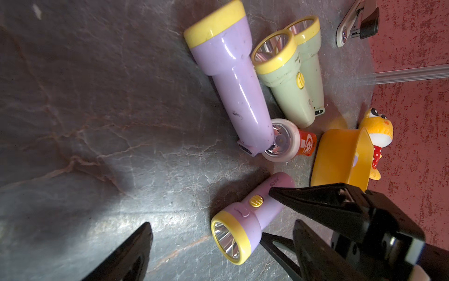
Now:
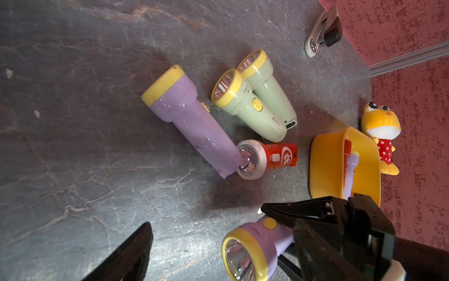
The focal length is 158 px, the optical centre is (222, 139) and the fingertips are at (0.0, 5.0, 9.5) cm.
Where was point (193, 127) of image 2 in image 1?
[239, 88]
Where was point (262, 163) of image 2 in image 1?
[296, 146]
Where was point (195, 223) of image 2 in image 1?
[212, 199]
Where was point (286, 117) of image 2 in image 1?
[316, 103]
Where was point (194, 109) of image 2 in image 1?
[246, 66]
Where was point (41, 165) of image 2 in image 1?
[40, 92]
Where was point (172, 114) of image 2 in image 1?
[222, 65]
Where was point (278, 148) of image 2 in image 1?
[304, 134]
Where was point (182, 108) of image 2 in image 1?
[232, 60]
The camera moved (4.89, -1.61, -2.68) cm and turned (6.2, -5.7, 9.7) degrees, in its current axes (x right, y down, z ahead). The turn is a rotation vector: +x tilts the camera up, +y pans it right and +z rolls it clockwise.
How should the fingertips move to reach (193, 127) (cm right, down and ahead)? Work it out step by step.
Same point in image 1: (239, 88)
Lens distortion: small
Without the rotation = (239, 88) rotated by (-6.2, 5.7, -9.7) degrees = (247, 102)
Parallax in x = 247 − 193 = 54 px
Pixels from centre = 247 − 222 = 25 px
Depth = (focal length × move right − pixels from centre × move ahead) ÷ parallax = (158 × 4.89 − 25 × (-2.68)) ÷ 54 = (772.62 − (-67)) ÷ 54 = 839.62 ÷ 54 = 15.5 cm
Right of the camera = (x − centre x) × depth ÷ focal length = (193 − 222) × 15.5 ÷ 158 = -2.8 cm
Down from the camera = (y − centre y) × depth ÷ focal length = (127 − 139) × 15.5 ÷ 158 = -1.2 cm
Offset = (right, down, depth) − fingertips = (-2.8, -1.2, 15.5) − (0.0, 5.0, 9.5) = (-2.8, -6.2, 6.0) cm
Between the fingers? no
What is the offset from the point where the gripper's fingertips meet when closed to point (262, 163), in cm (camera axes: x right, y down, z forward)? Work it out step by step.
Same point in image 1: (296, 146)
Lens distortion: small
Without the rotation = (296, 146) rotated by (-6.2, 5.7, -9.7) degrees = (318, 149)
Parallax in x = 318 − 262 = 56 px
Pixels from centre = 318 − 222 = 96 px
Depth = (focal length × move right − pixels from centre × move ahead) ÷ parallax = (158 × 4.89 − 96 × (-2.68)) ÷ 56 = (772.62 − (-257.28)) ÷ 56 = 1029.9 ÷ 56 = 18.4 cm
Right of the camera ≈ 4.7 cm
Down from the camera ≈ 2.6 cm
Offset = (right, down, depth) − fingertips = (4.7, 2.6, 18.4) − (0.0, 5.0, 9.5) = (4.7, -2.4, 8.9) cm
Between the fingers? no
